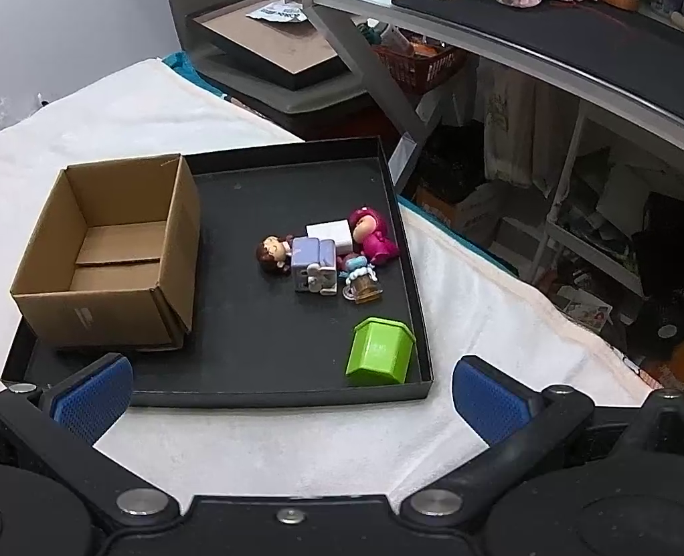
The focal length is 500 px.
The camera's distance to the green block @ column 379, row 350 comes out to 421 mm.
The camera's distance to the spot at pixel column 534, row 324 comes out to 466 mm.
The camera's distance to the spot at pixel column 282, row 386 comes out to 447 mm.
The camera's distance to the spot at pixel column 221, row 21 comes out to 963 mm.
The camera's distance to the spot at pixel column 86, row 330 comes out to 426 mm.
